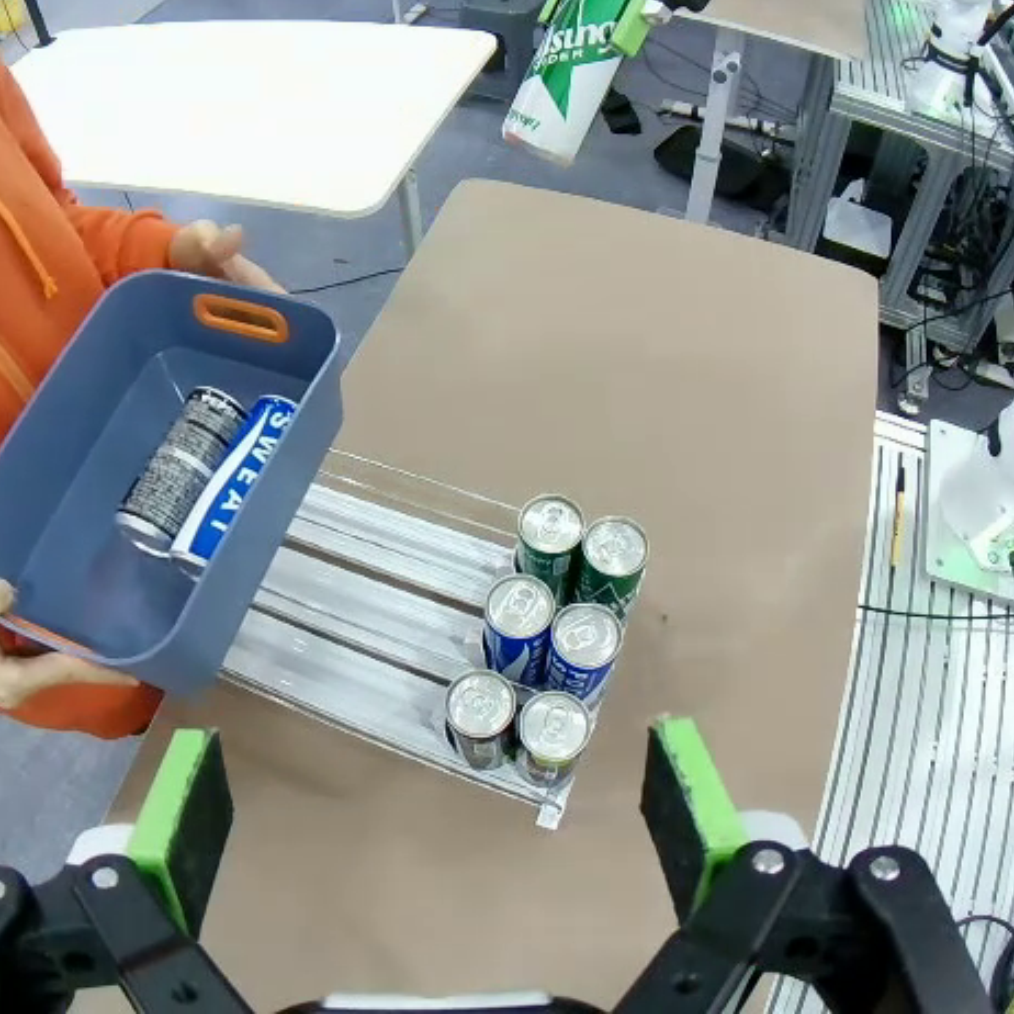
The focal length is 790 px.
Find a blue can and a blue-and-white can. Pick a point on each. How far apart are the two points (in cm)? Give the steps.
Blue can: pixel (519, 609), depth ≈ 56.9 cm
Blue-and-white can: pixel (589, 635), depth ≈ 55.5 cm
Offset in the image plane ≈ 5.3 cm
Depth offset = 56.9 - 55.5 = 1.4 cm
Total distance = √(offset in the image plane² + depth offset²) = √(5.3² + 1.4²) = 5.5 cm
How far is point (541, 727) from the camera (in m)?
0.539
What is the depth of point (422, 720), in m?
0.664
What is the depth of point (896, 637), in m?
0.801
